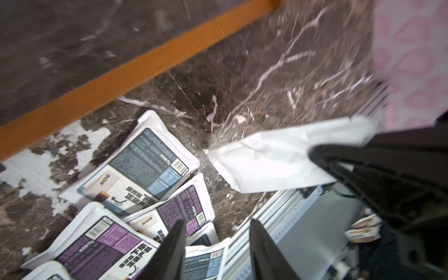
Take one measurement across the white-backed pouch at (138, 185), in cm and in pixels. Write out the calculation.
Real size ≈ 7.7 cm
Edges: (109, 156), (155, 202)
Size in pixels = √((155 - 109)² + (202 - 156)²) = 65 px
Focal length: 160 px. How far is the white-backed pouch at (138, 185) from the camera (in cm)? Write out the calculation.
Depth = focal length · real size / size in pixels = 160 · 7.7 / 65 = 19.0 cm
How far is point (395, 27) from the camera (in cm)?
39.6
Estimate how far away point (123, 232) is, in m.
0.183
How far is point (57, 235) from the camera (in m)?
0.169
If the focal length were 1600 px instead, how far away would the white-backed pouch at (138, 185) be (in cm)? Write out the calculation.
Depth = focal length · real size / size in pixels = 1600 · 7.7 / 65 = 189.5 cm
